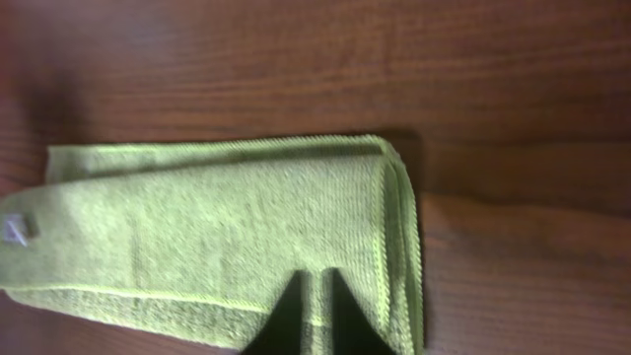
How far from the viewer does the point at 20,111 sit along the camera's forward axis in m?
0.29

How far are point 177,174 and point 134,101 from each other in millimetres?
79

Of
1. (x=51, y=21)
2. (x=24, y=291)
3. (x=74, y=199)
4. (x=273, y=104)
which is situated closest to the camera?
(x=273, y=104)

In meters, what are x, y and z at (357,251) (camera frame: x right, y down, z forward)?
(0.021, 0.036, 0.152)

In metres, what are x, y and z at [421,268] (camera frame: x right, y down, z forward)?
(0.051, 0.043, 0.148)

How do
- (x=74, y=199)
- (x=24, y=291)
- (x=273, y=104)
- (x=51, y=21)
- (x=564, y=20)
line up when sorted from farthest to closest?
1. (x=51, y=21)
2. (x=24, y=291)
3. (x=74, y=199)
4. (x=273, y=104)
5. (x=564, y=20)

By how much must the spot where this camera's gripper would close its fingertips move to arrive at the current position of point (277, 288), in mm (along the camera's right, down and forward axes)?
(-18, 24, 74)

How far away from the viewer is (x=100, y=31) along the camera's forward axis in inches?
10.02

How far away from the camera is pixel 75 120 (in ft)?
0.85

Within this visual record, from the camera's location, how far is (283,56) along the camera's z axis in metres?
0.19

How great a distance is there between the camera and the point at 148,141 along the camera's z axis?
0.22 m

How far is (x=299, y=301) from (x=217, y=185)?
0.12 metres

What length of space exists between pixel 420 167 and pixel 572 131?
2.40 inches

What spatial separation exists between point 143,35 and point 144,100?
4.9 centimetres

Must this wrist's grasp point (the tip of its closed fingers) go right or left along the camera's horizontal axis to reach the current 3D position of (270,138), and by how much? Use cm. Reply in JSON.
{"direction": "left", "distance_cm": 2.4}

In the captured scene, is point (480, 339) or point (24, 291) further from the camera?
point (24, 291)

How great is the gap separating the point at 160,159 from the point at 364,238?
0.15 metres

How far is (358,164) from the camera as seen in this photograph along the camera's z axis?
0.507 feet

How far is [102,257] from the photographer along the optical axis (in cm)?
22.0

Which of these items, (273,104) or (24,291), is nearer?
(273,104)

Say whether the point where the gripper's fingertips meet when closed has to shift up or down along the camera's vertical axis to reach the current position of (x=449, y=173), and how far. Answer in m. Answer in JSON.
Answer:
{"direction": "up", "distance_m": 0.036}

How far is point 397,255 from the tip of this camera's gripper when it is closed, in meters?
0.07

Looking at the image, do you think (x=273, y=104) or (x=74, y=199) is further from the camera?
(x=74, y=199)

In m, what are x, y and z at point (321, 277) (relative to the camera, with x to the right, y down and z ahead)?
(0.005, 0.051, 0.160)

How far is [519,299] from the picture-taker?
0.13 metres

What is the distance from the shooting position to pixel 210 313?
18.5cm

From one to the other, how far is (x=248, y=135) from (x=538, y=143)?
0.478 ft
